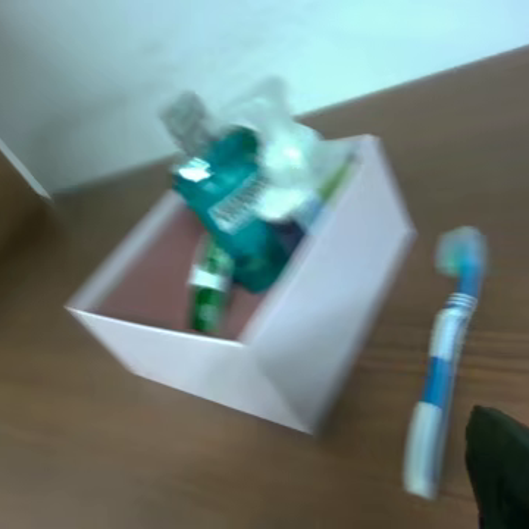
Operator: Distance from the jaw tips to the toothbrush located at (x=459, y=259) along the approach axis? (Unit: mm)
Robot: about 235 millimetres
Operator: Should the jaws be shifted right to match up with the toothbrush?
Robot: yes
